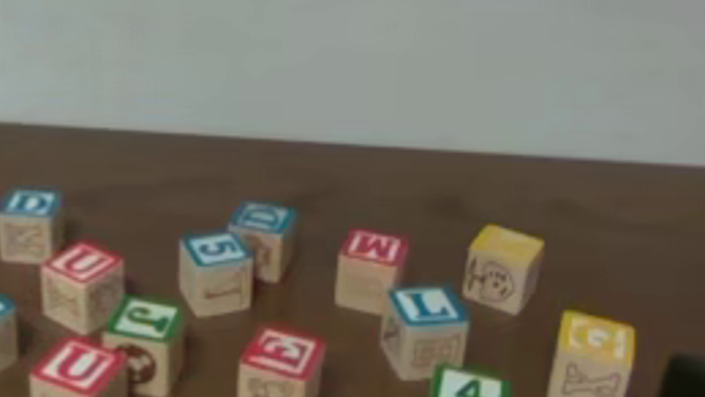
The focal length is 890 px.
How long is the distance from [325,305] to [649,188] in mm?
270

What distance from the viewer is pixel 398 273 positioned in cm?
46.1

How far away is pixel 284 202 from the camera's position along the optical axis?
560mm

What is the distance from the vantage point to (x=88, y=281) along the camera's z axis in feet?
1.341

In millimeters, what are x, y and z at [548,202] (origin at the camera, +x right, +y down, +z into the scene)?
(120, 1, 596)

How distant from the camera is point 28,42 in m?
0.600

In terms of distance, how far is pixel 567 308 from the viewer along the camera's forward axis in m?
0.493

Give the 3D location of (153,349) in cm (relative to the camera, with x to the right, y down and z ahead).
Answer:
(-8.7, 6.6, 38.0)

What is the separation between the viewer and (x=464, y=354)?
42.5cm

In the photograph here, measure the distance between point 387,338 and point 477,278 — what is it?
73mm

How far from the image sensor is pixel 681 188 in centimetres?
63.4

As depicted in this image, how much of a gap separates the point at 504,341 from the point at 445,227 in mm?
112

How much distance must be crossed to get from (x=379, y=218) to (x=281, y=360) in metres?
0.193

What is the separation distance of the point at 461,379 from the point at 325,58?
300 mm

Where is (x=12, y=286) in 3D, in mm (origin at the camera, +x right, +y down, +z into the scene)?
(-180, 48, 449)

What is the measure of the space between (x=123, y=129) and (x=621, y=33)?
1.146 ft

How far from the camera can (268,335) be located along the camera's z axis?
0.390 m

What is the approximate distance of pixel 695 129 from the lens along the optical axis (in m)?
0.656
